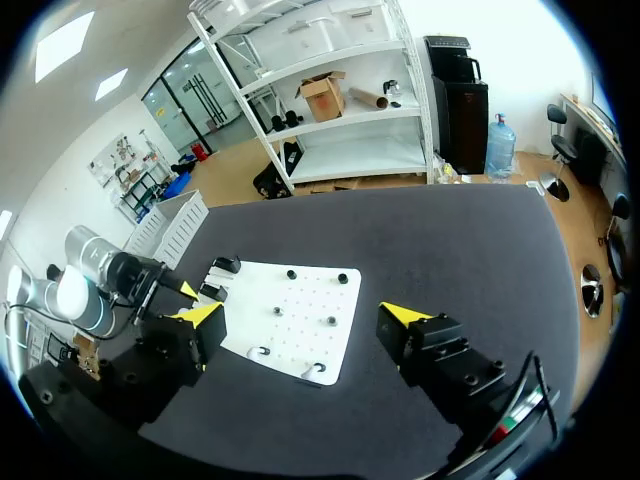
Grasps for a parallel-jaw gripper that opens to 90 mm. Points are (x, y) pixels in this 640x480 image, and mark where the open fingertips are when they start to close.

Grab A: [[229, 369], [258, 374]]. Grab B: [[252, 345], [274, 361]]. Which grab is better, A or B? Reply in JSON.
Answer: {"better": "B", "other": "misses"}

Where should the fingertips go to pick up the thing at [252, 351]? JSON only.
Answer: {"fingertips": [[252, 339], [274, 369]]}

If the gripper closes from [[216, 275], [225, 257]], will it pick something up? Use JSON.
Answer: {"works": true}

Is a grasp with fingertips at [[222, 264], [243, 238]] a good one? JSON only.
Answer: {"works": false, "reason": "finger_hits_object"}

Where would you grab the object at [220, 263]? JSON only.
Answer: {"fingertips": [[218, 280], [240, 254]]}

